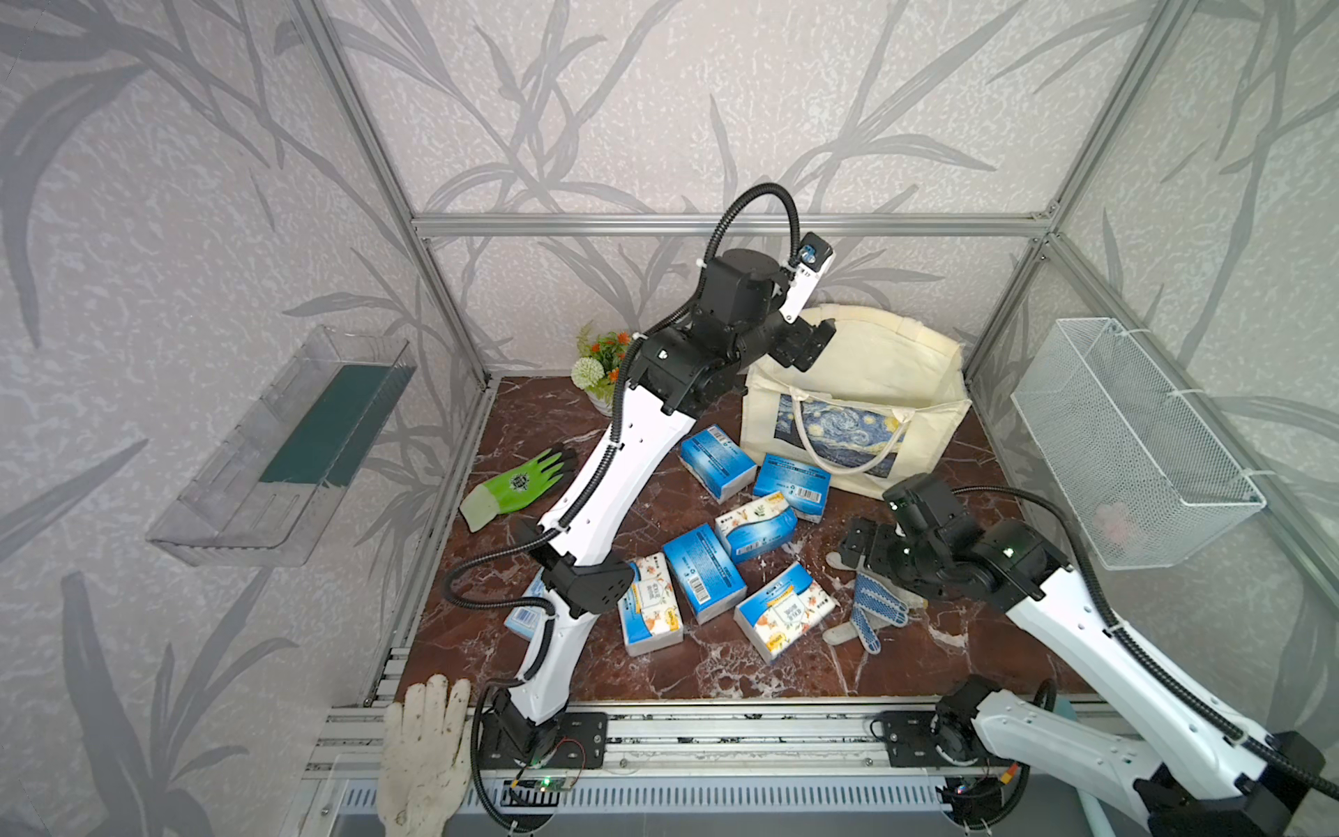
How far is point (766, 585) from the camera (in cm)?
83.4
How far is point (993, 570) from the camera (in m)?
0.480
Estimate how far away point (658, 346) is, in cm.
49.1
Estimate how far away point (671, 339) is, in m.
0.505
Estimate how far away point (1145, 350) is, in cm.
74.9
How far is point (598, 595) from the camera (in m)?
0.532
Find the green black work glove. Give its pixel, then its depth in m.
(530, 483), 1.022 m
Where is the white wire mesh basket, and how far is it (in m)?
(1146, 473), 0.637 m
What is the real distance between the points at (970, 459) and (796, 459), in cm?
38.5
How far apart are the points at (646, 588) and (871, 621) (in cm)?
37.7
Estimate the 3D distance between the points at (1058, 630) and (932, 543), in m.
0.127
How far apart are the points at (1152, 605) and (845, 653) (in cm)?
46.5
